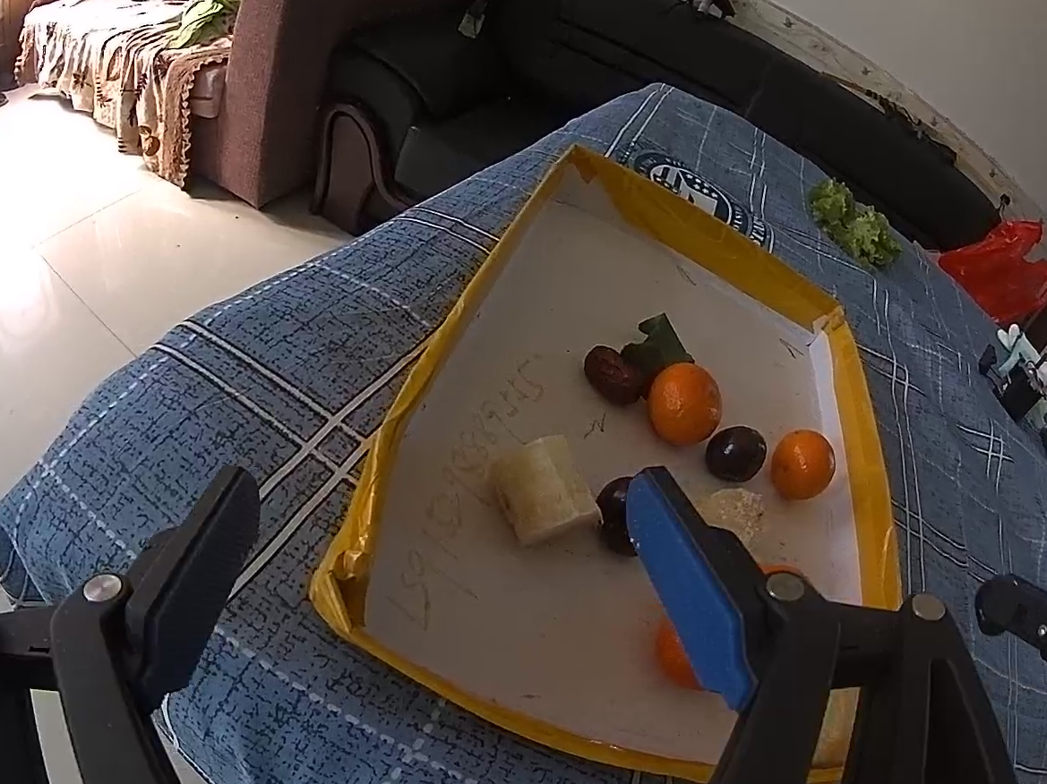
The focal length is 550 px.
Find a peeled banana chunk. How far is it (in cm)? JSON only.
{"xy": [544, 502], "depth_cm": 16.8}
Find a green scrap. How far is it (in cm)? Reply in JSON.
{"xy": [658, 344], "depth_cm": 26.5}
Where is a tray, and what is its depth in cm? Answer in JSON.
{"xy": [869, 438], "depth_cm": 23.2}
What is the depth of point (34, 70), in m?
1.68
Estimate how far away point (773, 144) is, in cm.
66.6
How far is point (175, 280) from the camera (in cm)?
125.0
